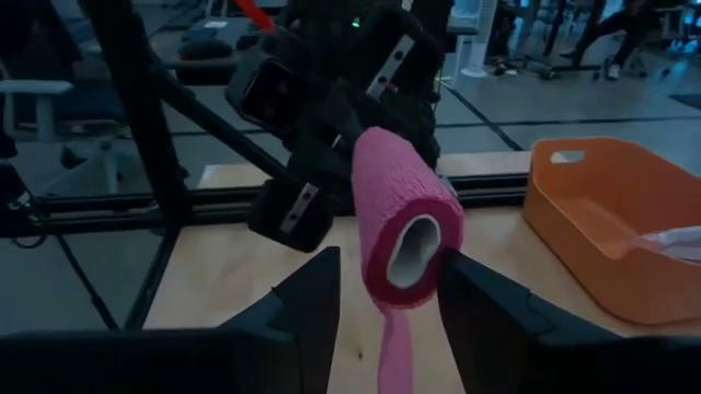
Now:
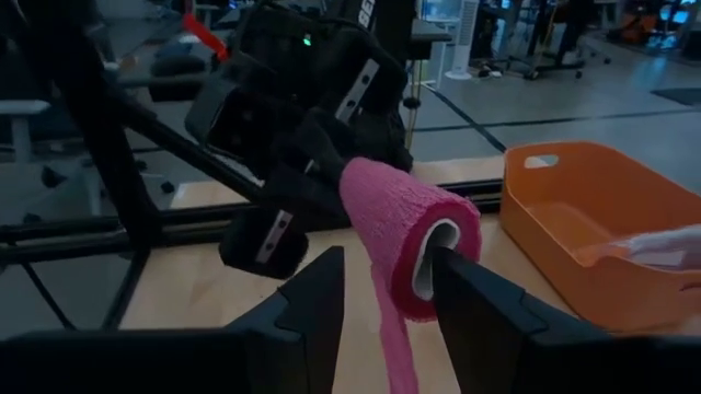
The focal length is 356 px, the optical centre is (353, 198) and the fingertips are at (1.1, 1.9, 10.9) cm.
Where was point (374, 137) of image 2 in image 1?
[405, 119]
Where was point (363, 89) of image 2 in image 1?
[395, 65]
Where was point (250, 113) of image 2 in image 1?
[284, 84]
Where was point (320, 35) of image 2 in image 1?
[364, 17]
